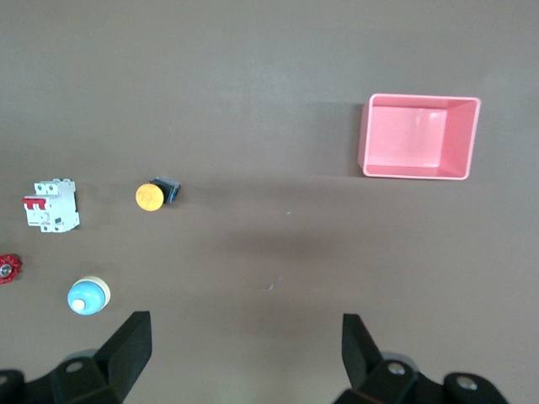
Is the fingertip distance to the pink box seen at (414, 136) shorter than 70 cm?
Answer: yes
Is the yellow button left or right of the gripper, and by how much? Tell me briefly.
Answer: Looks like 15.6 cm to the left.
How far does the hand need to go straight ahead to be even with the yellow button? Tell me briefly.
Answer: 29.9 cm from the fingertips.
